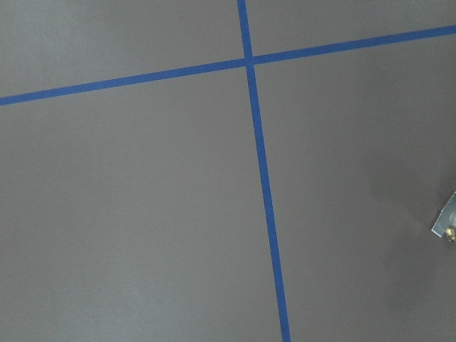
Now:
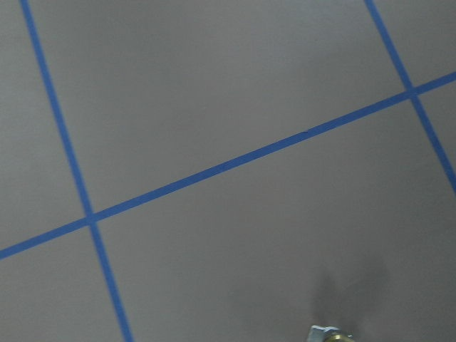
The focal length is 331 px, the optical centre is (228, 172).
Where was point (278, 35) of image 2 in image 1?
out of view
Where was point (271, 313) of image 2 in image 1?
[398, 184]
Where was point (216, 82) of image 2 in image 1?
out of view
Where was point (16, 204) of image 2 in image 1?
[182, 32]
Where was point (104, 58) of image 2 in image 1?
out of view
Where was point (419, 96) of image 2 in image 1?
out of view
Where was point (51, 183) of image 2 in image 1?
[218, 19]
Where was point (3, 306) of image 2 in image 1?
[154, 122]
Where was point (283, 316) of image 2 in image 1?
[410, 190]
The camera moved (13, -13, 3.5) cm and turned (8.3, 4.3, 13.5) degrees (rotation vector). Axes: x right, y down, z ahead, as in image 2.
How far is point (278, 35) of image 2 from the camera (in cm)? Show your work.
Same point in image 1: out of view, so can't triangulate
Depth by eye ~ 40.5 cm
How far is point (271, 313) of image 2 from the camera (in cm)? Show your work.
Same point in image 1: (398, 184)
Lens distortion: small
With the camera's turn undone = (398, 184) rotated by (-8.3, -4.3, -13.5) degrees = (373, 195)
Disparity in y = 195 - 313 = -118 px
Pixels from centre = 195 - 172 = 23 px
Depth = (focal length * move down - pixels from centre * move ahead) / disparity = (331 * (-13) - 23 * 3.5) / (-118) = (-4303 - 80.5) / (-118) = -4383.5 / (-118) = 37.1 cm
